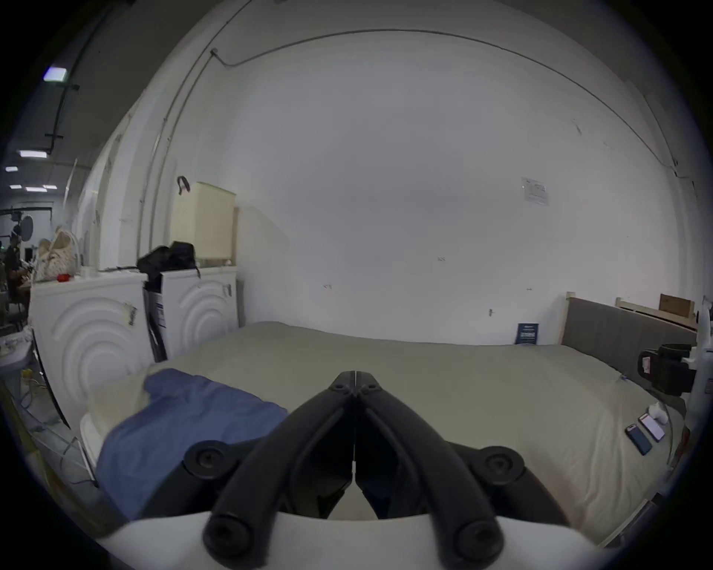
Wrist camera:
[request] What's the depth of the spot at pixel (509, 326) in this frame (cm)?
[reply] 105.9 centimetres
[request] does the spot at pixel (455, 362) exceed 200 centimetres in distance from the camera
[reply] no
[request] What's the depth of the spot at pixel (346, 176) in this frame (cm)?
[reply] 114.2 centimetres
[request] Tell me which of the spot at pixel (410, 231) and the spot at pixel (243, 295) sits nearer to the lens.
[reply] the spot at pixel (410, 231)
